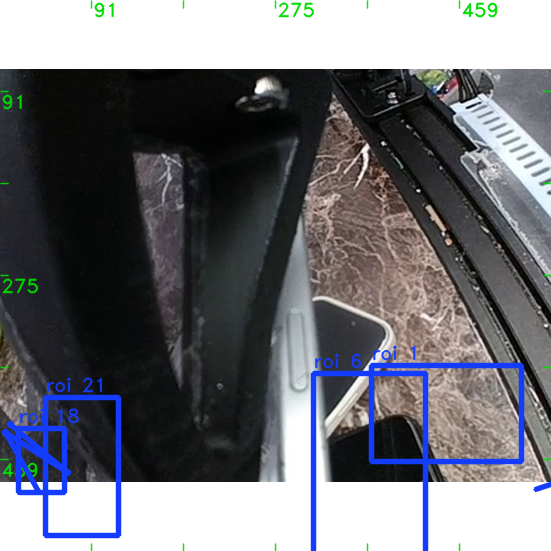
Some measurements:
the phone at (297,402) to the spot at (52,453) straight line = 54 mm
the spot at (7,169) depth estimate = 30 mm
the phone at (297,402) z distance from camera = 68 mm
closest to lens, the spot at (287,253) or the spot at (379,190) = the spot at (287,253)
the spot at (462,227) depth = 296 mm
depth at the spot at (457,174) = 322 mm
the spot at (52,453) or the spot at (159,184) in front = the spot at (52,453)
